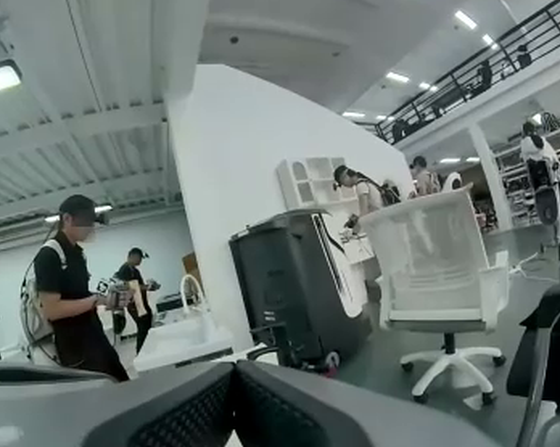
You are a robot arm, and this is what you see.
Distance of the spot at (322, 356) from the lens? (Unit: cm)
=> 133.5
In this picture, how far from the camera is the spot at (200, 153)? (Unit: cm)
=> 183.2
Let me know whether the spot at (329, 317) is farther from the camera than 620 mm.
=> yes
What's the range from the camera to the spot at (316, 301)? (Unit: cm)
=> 142.1
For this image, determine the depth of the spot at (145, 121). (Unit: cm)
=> 207.3
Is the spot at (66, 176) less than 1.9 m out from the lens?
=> no
